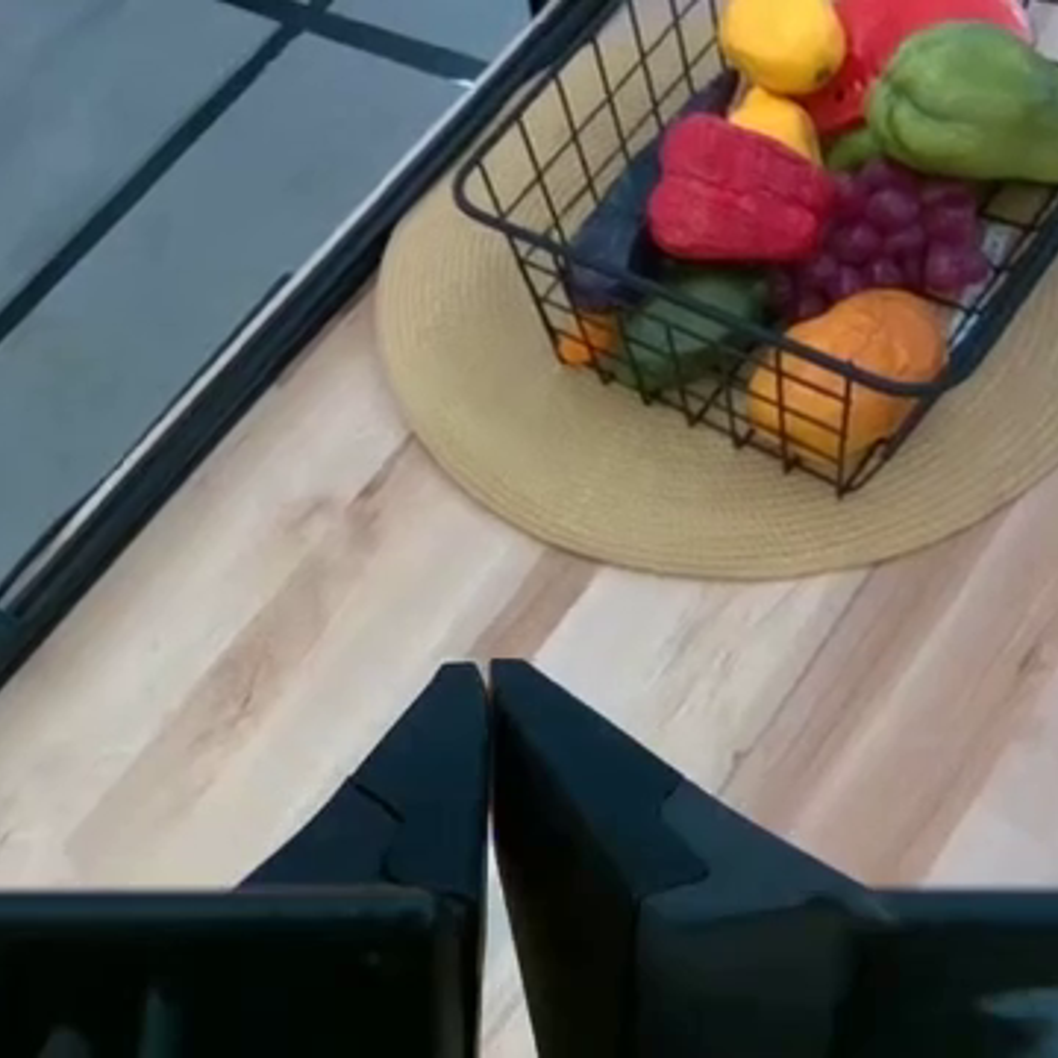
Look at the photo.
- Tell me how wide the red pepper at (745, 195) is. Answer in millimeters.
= 72
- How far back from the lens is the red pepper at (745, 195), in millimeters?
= 407
